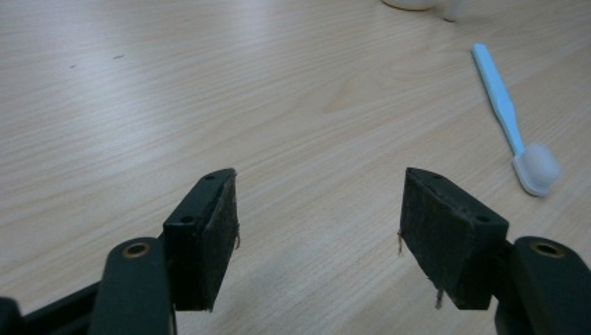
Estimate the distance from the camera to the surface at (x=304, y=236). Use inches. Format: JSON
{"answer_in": 5.2}
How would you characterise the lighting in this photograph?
Soft and somewhat dim, with a pale glare at the left.
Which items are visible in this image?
A light blue toothbrush with a translucent head cover, two black gripper jaws, and part of a pale object at the top edge are visible on or above a wood-grain surface.
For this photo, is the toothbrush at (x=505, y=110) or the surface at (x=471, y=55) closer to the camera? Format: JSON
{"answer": "toothbrush at (x=505, y=110)"}
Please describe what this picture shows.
The picture shows the open black jaws of a gripper above a light wood-grain surface, with a light blue toothbrush lying to the right and a partly visible pale object at the top.
